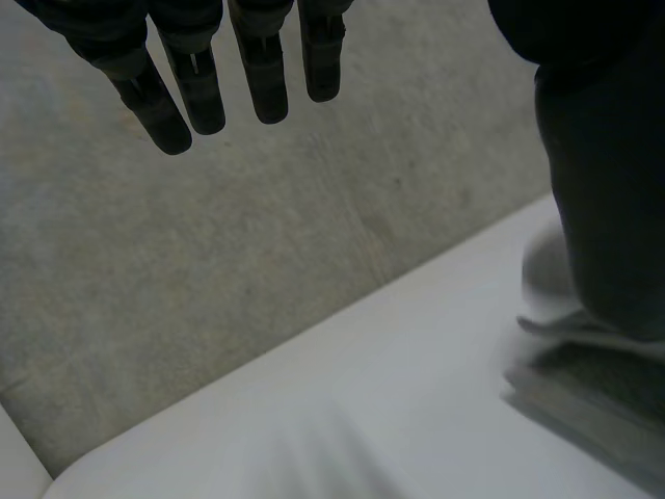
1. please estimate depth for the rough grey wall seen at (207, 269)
Approximately 621mm.
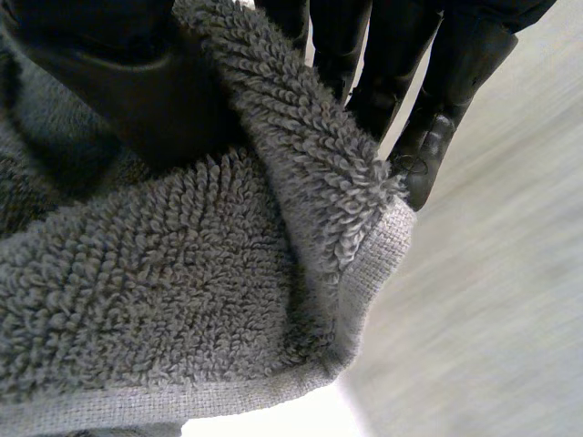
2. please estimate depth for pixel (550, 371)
Approximately 495mm.
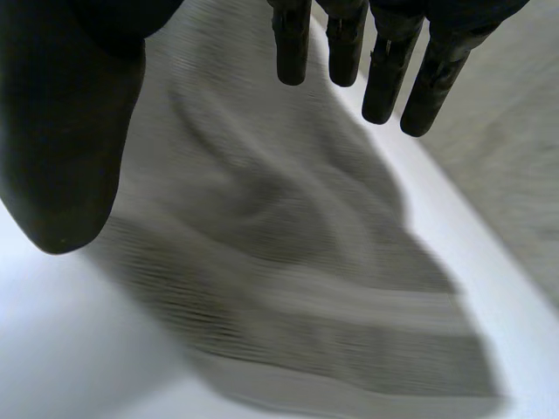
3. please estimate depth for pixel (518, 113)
Approximately 572mm.
